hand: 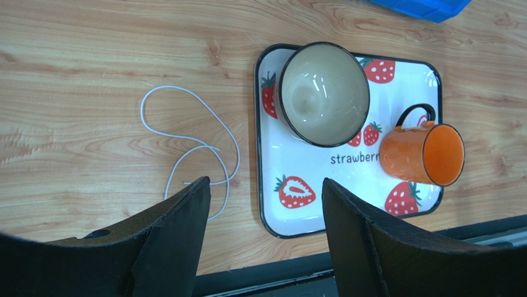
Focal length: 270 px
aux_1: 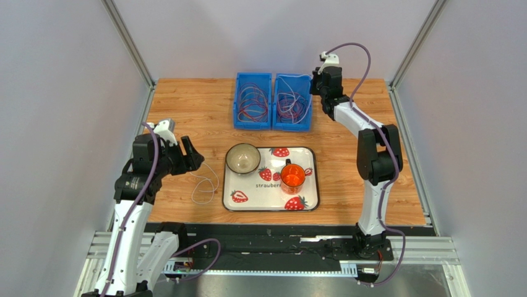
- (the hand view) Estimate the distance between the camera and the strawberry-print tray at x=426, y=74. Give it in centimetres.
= 47.1
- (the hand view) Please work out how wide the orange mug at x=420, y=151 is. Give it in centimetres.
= 11.5
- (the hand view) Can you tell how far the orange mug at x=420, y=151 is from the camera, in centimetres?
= 36.3
